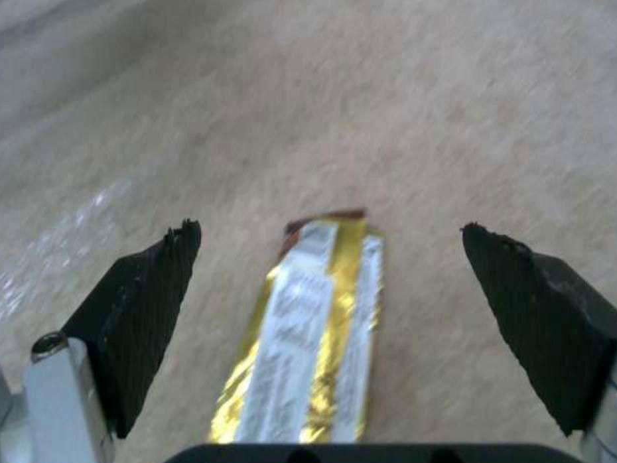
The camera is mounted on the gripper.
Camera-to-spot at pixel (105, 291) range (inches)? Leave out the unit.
3.2

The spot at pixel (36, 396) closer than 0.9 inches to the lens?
no

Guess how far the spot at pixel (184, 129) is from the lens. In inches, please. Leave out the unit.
12.2

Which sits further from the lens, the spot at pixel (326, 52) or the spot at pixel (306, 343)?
spot at pixel (326, 52)

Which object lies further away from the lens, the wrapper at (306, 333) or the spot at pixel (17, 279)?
spot at pixel (17, 279)

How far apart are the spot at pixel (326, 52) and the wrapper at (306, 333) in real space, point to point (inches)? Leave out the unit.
10.1

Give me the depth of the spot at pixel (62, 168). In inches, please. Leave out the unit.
11.9

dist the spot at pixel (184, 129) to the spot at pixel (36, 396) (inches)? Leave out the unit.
10.9

